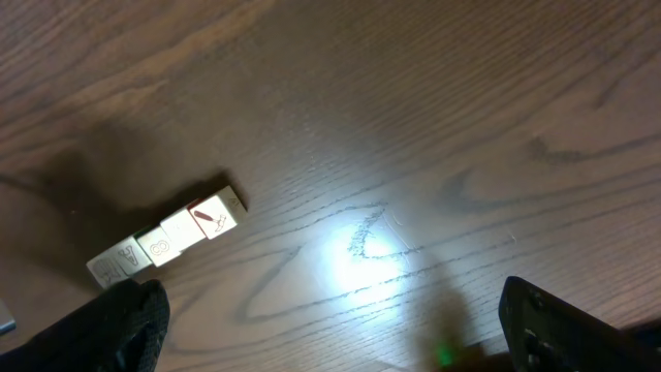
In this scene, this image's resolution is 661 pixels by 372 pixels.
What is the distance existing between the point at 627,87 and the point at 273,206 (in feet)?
0.948

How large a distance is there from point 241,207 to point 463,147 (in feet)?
0.635

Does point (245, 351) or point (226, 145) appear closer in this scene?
point (226, 145)

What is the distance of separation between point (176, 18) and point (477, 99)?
9.64 inches

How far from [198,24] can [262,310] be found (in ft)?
0.862

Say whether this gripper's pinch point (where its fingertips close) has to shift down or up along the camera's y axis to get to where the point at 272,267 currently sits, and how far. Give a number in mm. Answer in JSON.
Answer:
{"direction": "down", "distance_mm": 43}

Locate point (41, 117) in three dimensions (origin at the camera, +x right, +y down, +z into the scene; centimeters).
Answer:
(-25.7, -6.1, 29.8)

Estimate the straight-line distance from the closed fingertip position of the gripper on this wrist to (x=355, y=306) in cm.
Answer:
24.0

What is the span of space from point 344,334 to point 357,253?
0.090 metres

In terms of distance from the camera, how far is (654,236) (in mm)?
272

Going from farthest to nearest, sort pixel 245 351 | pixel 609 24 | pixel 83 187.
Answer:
pixel 245 351, pixel 83 187, pixel 609 24

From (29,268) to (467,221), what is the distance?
437mm

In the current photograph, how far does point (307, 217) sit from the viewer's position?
0.299 metres

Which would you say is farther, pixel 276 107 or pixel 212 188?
pixel 212 188

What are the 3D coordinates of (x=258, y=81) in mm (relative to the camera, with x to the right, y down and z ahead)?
(-56, -84, 270)

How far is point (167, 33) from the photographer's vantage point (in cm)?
26.7

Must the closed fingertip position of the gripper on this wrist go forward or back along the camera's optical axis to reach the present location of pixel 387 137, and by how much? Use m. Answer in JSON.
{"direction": "forward", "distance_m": 0.178}

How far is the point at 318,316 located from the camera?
0.326 m

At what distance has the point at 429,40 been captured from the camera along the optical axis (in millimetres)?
249

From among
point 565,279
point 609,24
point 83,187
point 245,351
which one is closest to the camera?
point 609,24

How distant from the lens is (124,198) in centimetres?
31.2

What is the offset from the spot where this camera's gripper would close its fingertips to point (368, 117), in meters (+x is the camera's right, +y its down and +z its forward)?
(0.033, -0.089, 0.175)

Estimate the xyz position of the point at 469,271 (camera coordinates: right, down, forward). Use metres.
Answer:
(0.126, 0.077, 0.297)

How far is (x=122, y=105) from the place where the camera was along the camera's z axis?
0.287 m

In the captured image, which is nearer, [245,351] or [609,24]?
[609,24]

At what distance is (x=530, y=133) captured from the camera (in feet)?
0.855

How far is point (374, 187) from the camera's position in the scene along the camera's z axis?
28.5cm
